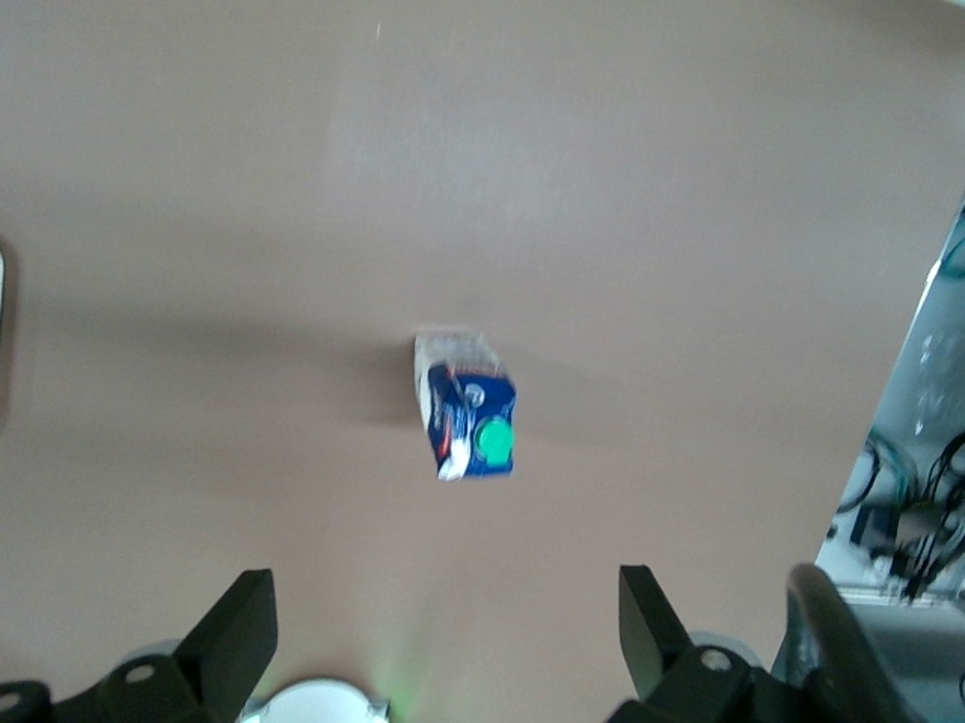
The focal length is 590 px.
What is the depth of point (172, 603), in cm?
67.2
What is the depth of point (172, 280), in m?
0.576
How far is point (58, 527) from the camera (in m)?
0.622
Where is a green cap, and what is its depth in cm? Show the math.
Position in the image: (493, 433)
Edge pixels: (494, 417), (494, 464)
Size in the image = 464 - 417 = 47 px
Actual size: about 3.8 cm
Depth = focal length * actual size / size in the image = 590 * 3.8 / 47 = 47.7 cm
